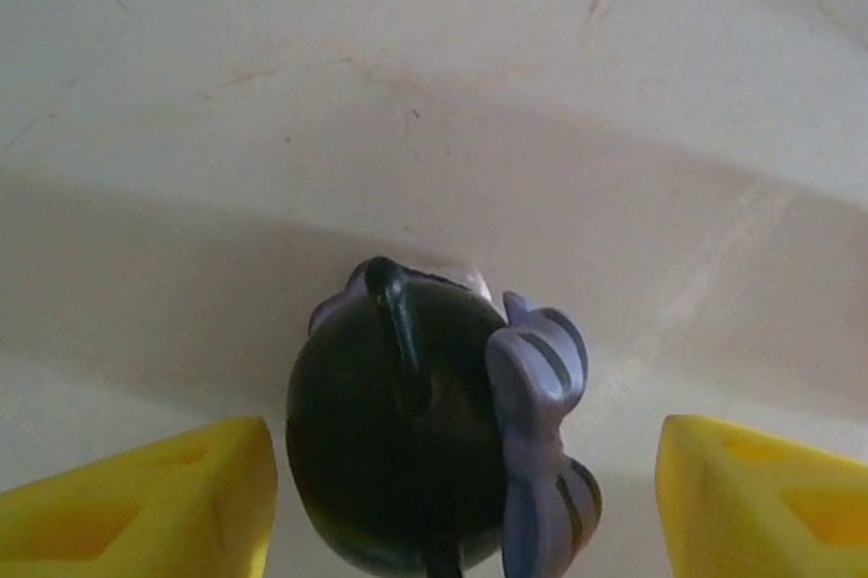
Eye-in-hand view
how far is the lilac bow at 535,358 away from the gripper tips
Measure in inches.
1.1 inches

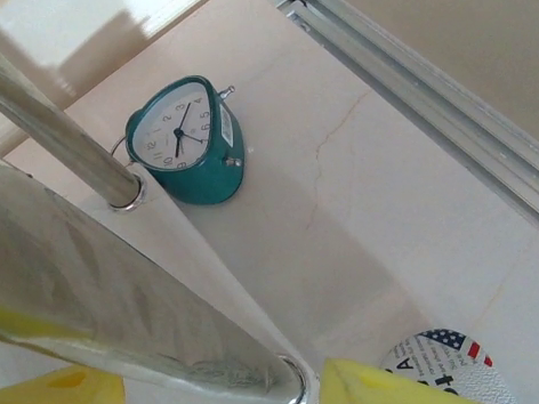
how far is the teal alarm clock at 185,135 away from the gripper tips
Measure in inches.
9.9 inches

